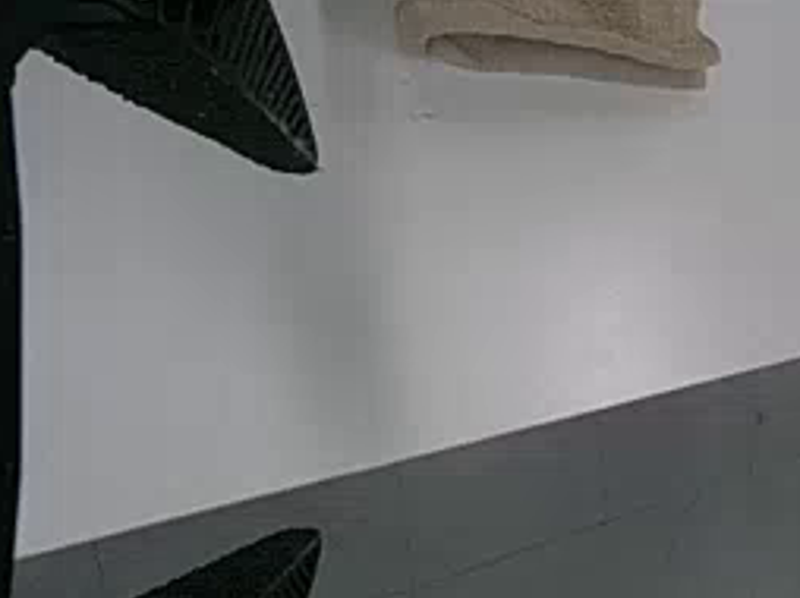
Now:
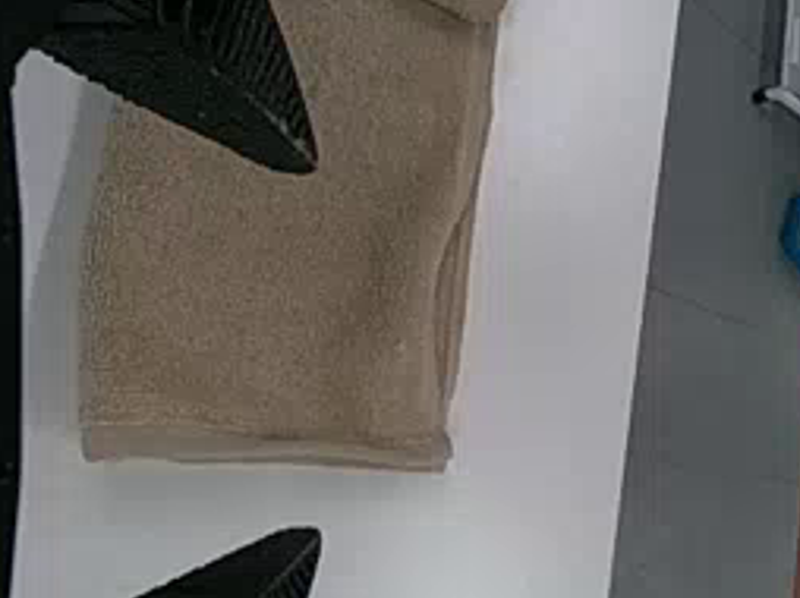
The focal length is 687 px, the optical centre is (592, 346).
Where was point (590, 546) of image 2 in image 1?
out of view
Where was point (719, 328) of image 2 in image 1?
out of view
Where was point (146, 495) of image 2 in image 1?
out of view
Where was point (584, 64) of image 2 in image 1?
out of view
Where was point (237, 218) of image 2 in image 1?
out of view
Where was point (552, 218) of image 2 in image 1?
out of view
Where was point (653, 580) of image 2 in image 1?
hidden
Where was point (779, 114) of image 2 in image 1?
out of view
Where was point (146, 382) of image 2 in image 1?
out of view
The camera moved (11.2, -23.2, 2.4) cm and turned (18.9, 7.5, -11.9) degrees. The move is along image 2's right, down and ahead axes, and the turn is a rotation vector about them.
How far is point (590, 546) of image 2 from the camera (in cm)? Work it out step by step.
Match in image 1: out of view, so can't triangulate
Depth by eye ≈ 42.9 cm
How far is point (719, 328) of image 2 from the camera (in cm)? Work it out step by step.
Match in image 1: out of view, so can't triangulate
Depth by eye ≈ 178.9 cm
